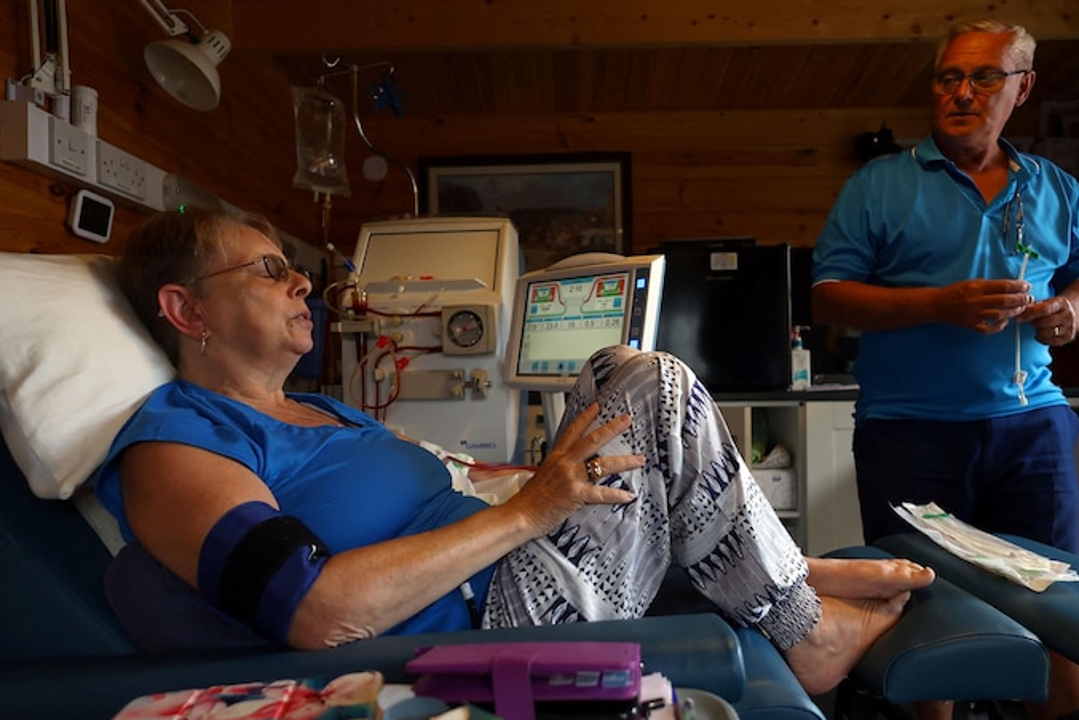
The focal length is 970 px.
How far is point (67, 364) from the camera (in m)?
1.30
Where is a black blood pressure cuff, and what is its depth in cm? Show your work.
Position in the image: (260, 567)
Edges: (248, 503), (275, 640)
Span in pixels = √((275 − 248)² + (640 − 503)²) = 140 px
Actual span ≈ 15.8 cm
Distance from the camera = focal length × actual span / span in pixels = 970 × 15.8 / 140 = 109.5 cm
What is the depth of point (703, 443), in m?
1.35
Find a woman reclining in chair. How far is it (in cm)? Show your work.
Position in the image: (398, 506)
Edges: (142, 411), (896, 609)
Span in pixels = √((896 − 142)² + (609 − 411)²) = 780 px
Actual span ≈ 107.5 cm
Distance from the camera = focal length × actual span / span in pixels = 970 × 107.5 / 780 = 133.7 cm
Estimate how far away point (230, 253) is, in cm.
149.2
